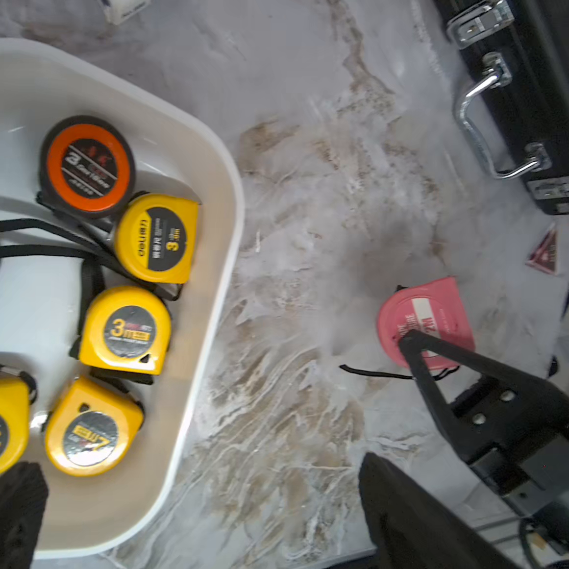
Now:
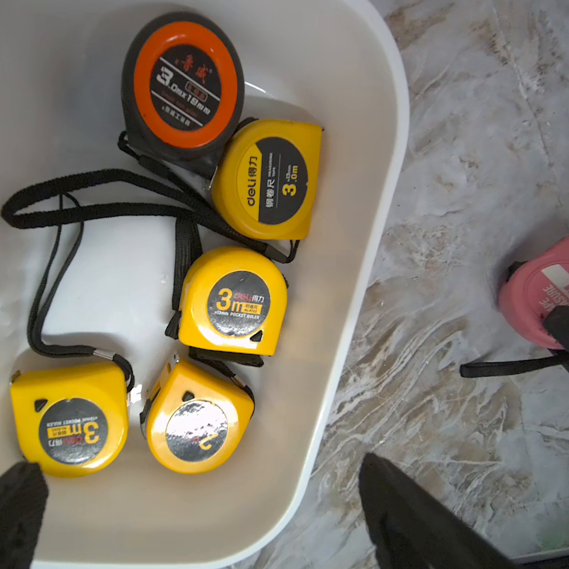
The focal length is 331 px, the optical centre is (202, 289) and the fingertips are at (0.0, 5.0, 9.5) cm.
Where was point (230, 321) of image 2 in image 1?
[123, 346]
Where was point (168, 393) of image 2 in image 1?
[66, 405]
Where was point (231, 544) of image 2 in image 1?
[111, 533]
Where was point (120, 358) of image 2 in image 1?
[26, 374]
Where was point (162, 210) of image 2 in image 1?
[71, 253]
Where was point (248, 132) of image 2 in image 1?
[140, 202]
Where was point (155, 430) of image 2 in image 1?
[53, 437]
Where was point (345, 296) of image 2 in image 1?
[204, 328]
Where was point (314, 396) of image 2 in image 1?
[181, 407]
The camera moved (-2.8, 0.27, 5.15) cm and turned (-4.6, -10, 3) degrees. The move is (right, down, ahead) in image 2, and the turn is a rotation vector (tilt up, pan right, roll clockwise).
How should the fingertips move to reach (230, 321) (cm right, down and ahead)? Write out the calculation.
Same point in image 1: (123, 346)
Lens distortion: small
Corrected for the turn = (123, 346) rotated by (4.6, 10, -3) degrees = (185, 320)
Shift in x = 185 - 230 = -45 px
Pixels from centre = 185 - 202 = -17 px
Depth = (focal length * move right - pixels from centre * move ahead) / shift = (331 * (-2.8) - (-17) * 5.15) / (-45) = (-926.8 - (-87.55)) / (-45) = -839.25 / (-45) = 18.6 cm
Right of the camera = (x - centre x) * depth / focal length = (230 - 202) * 18.6 / 331 = 1.6 cm
Down from the camera = (y - centre y) * depth / focal length = (321 - 289) * 18.6 / 331 = 1.8 cm
Offset = (right, down, depth) - fingertips = (1.6, 1.8, 18.6) - (0.0, 5.0, 9.5) = (1.6, -3.2, 9.1) cm
Is that point where the fingertips would close? no
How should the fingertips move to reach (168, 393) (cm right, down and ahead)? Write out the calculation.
Same point in image 1: (66, 405)
Lens distortion: small
Corrected for the turn = (66, 405) rotated by (4.6, 10, -3) degrees = (137, 376)
Shift in x = 137 - 168 = -31 px
Pixels from centre = 137 - 202 = -65 px
Depth = (focal length * move right - pixels from centre * move ahead) / shift = (331 * (-2.8) - (-65) * 5.15) / (-31) = (-926.8 - (-334.75)) / (-31) = -592.05 / (-31) = 19.1 cm
Right of the camera ~ -2.0 cm
Down from the camera ~ 5.6 cm
Offset = (right, down, depth) - fingertips = (-2.0, 5.6, 19.1) - (0.0, 5.0, 9.5) = (-2.0, 0.6, 9.6) cm
Is that point where the fingertips would close? no
